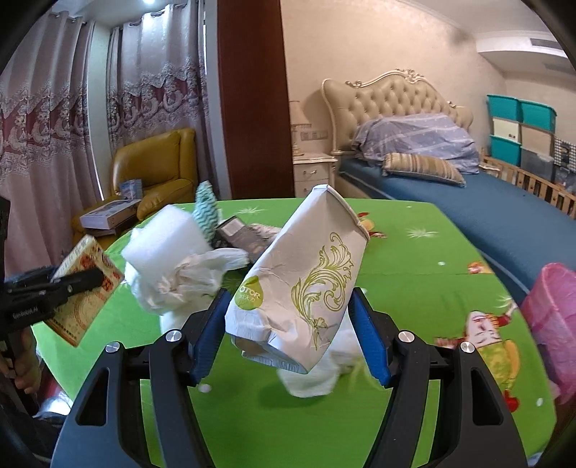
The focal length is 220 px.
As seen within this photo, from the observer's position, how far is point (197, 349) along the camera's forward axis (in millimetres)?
65

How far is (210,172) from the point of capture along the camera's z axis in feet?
5.863

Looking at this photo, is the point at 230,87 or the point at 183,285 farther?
the point at 230,87

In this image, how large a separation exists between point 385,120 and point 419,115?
1.558 ft

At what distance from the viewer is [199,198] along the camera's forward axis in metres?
0.273

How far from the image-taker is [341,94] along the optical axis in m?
1.661

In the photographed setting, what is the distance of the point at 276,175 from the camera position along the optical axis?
89.0cm

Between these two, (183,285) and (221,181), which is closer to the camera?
(183,285)

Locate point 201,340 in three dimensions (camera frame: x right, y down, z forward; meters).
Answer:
(-0.032, 0.037, 0.070)

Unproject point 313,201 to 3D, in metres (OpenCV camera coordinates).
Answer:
(0.011, -0.017, 0.103)

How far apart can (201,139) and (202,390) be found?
1.916 meters

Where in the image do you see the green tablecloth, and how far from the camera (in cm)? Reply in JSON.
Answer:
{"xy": [432, 259], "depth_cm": 29.6}

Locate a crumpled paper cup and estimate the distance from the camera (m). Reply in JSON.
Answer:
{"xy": [302, 284], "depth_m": 0.091}

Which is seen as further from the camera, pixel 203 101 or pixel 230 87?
pixel 203 101

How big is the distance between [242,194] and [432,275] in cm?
79.3

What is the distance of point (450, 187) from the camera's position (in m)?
1.041

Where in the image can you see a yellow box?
(84, 266)

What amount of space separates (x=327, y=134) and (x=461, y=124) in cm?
181.3

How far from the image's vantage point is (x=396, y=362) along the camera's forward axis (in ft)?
0.201

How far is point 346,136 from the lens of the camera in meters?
1.851
